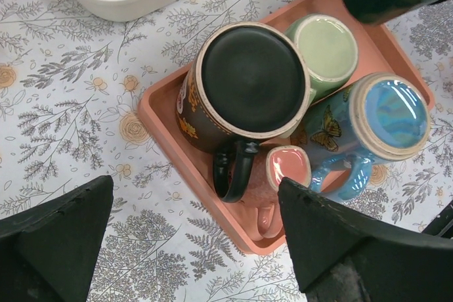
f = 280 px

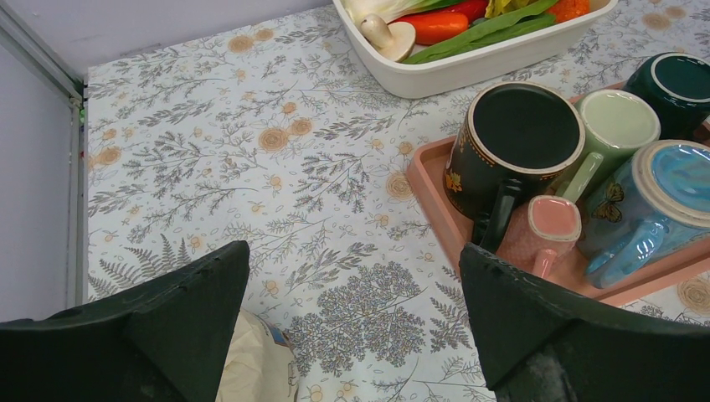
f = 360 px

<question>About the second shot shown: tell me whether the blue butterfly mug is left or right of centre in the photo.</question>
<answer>right</answer>
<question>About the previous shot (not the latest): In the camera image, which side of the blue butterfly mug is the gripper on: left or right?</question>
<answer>left</answer>
